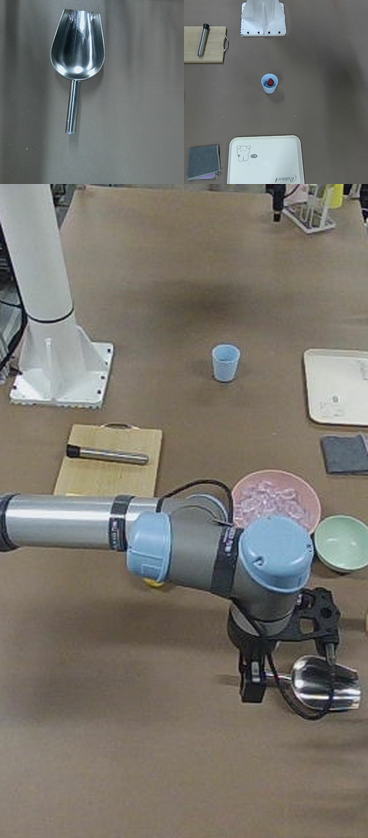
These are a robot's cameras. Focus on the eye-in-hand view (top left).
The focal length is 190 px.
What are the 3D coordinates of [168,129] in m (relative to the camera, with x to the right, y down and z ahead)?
(0.159, 0.078, 0.386)

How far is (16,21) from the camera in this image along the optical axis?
0.374 meters

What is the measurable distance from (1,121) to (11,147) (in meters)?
0.056

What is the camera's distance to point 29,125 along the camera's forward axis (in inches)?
14.74

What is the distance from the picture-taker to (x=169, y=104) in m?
0.386

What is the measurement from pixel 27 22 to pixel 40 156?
268mm

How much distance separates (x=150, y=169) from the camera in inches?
15.14

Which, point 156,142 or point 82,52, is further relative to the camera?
point 156,142

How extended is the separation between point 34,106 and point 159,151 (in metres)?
0.272

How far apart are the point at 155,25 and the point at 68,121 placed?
0.261 m

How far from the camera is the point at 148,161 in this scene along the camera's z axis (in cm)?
38.4

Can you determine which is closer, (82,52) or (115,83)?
(82,52)

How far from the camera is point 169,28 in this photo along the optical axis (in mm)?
387

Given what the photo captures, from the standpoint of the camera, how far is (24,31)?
14.73 inches

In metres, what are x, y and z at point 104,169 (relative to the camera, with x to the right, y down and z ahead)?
(0.026, 0.158, 0.381)

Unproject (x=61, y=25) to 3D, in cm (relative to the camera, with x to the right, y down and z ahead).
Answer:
(-5.7, -12.3, 35.0)

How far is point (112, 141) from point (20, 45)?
267 mm

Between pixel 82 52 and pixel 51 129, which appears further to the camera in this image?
pixel 51 129

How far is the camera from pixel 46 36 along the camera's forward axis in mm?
376

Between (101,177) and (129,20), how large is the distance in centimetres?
32.6

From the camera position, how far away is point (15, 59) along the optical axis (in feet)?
1.225
